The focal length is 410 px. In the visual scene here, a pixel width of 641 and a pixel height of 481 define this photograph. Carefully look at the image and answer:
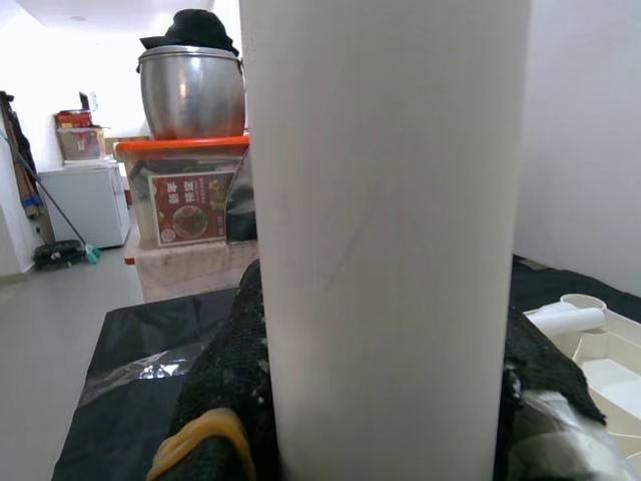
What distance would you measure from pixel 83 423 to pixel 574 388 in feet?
1.796

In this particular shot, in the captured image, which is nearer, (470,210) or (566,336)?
(470,210)

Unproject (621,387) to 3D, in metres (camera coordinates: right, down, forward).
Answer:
(0.354, 0.176, 0.485)

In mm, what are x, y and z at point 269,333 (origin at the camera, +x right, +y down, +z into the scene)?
(-9, 15, 65)

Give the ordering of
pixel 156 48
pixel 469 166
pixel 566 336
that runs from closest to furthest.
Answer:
pixel 469 166
pixel 566 336
pixel 156 48

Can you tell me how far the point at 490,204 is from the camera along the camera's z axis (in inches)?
2.31

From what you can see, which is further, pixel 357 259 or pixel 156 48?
pixel 156 48

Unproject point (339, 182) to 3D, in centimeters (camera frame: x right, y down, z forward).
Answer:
(0.2, -0.8, 5.7)

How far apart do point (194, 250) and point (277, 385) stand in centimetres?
111.4

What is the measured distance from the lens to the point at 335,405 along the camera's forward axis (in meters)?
0.060

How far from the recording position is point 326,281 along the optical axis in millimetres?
61

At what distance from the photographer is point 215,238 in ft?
3.859

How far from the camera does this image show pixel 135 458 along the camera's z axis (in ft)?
1.354

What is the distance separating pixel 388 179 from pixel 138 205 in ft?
3.915

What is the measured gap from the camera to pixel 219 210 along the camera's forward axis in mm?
1160

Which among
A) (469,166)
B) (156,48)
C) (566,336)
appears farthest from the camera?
(156,48)

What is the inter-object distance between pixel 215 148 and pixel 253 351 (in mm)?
1130

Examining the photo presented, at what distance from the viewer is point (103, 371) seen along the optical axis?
56.3 cm

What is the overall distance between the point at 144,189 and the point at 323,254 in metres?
1.156

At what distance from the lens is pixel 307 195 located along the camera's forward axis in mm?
59

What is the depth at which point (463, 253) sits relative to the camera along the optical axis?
0.194ft

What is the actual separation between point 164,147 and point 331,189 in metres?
1.119

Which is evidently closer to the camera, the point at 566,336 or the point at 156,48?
the point at 566,336
